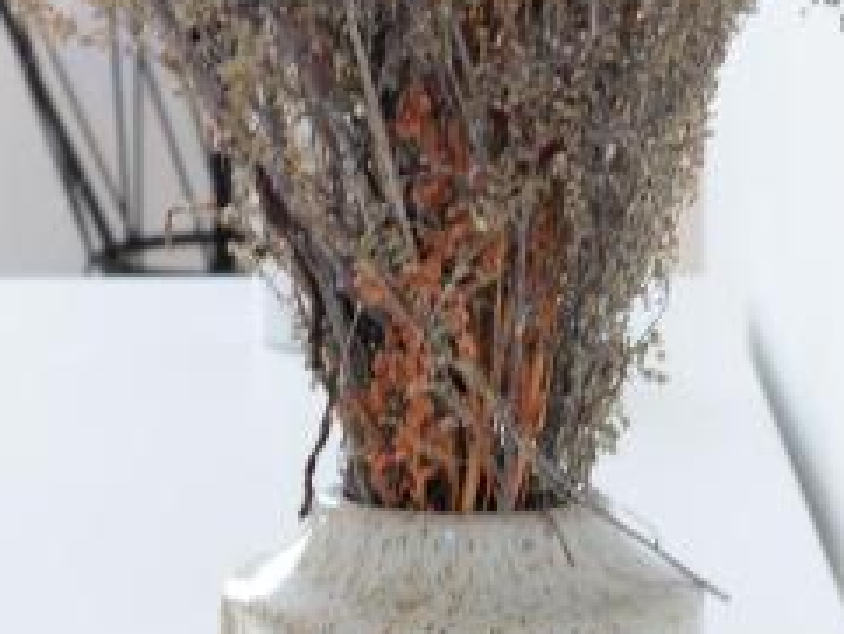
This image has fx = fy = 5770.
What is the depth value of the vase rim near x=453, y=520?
1.38 m.
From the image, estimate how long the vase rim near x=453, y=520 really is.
around 0.07 m
